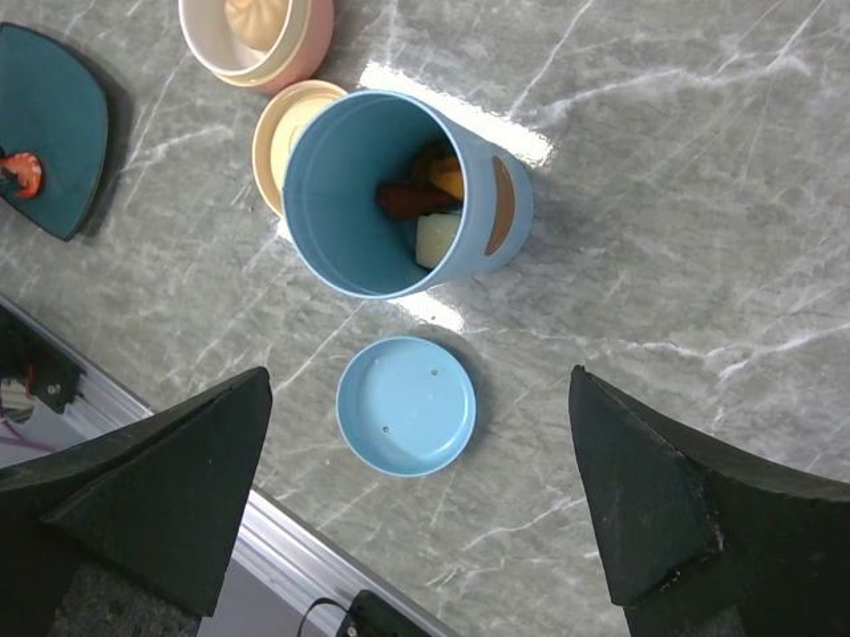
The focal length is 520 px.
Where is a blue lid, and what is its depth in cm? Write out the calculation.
Pixel: (405, 397)
Opposite edges: (336, 406), (474, 406)
Apparent size = 474 - 336 = 138 px
True size ≈ 11.1 cm
Depth = focal length * true size / apparent size = 520 * 11.1 / 138 = 41.8 cm
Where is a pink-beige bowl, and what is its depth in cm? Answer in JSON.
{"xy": [299, 49], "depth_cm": 39.1}
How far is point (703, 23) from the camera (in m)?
0.33
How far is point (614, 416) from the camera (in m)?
0.11
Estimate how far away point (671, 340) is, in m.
0.36
